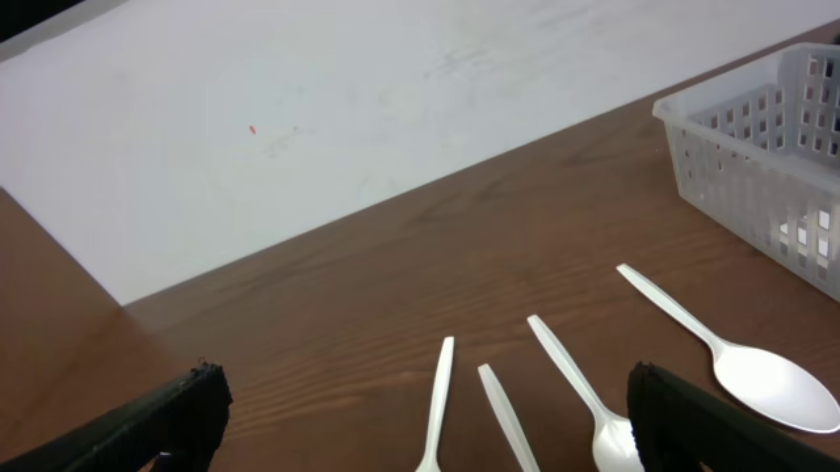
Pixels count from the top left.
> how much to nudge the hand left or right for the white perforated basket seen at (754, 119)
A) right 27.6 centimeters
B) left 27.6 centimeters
A) right 27.6 centimeters
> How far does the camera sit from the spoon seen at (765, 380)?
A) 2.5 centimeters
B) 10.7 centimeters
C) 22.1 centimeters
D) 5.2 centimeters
C) 22.1 centimeters
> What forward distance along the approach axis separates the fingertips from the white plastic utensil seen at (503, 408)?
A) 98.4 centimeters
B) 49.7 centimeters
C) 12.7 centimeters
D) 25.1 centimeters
C) 12.7 centimeters
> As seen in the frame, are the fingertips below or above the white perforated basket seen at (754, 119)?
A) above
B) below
B) below
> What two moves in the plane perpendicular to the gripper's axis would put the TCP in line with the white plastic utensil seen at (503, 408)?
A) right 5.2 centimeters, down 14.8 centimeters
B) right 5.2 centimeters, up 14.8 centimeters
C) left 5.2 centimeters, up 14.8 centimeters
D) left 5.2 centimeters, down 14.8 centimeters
A) right 5.2 centimeters, down 14.8 centimeters
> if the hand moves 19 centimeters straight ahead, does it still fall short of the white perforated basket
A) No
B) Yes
B) Yes
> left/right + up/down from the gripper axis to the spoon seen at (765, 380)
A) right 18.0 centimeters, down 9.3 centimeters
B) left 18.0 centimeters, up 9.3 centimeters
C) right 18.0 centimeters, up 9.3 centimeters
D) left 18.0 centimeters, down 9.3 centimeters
A) right 18.0 centimeters, down 9.3 centimeters
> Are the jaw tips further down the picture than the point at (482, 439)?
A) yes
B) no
B) no
